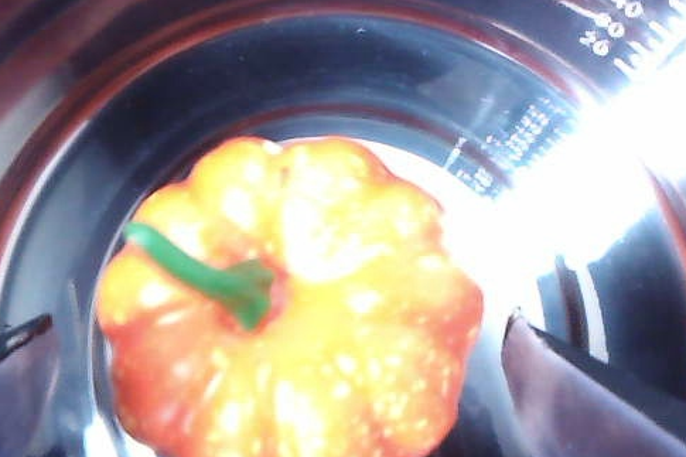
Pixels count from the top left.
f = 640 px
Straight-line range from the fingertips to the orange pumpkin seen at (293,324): 21 mm.
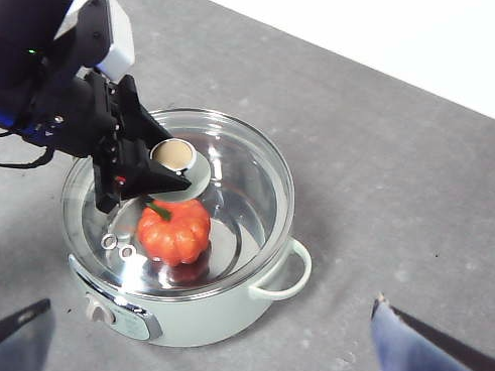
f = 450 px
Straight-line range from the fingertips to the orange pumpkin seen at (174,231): 351 mm.
